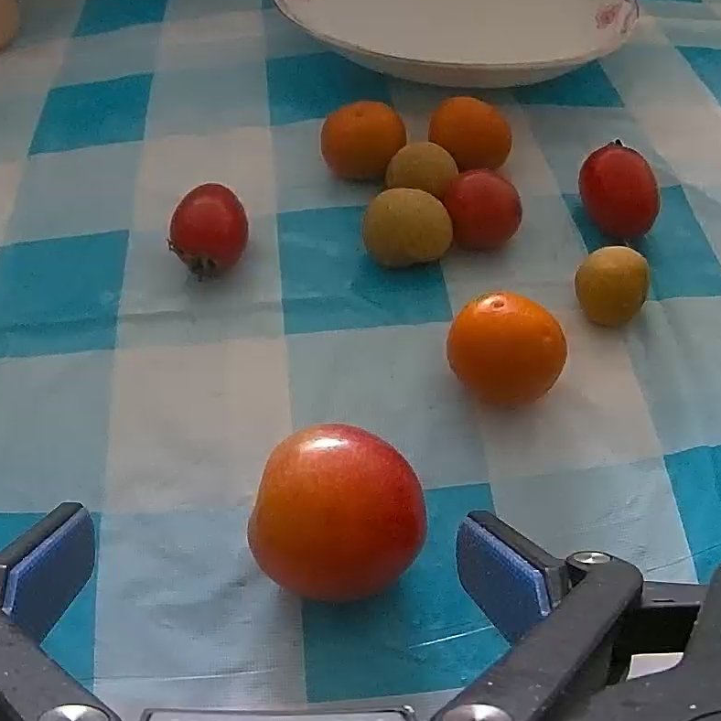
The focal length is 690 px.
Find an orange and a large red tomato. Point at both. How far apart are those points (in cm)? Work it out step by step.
Orange: pixel (507, 345), depth ≈ 18.2 cm
Large red tomato: pixel (338, 519), depth ≈ 14.8 cm
Offset across the image ≈ 6.3 cm
Depth offset = 18.2 - 14.8 = 3.4 cm
Total distance = sqrt(offset across the image^2 + depth offset^2) = sqrt(6.3^2 + 3.4^2) = 7.2 cm
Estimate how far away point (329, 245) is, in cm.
24.2
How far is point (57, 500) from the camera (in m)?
0.195
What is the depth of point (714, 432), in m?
0.185
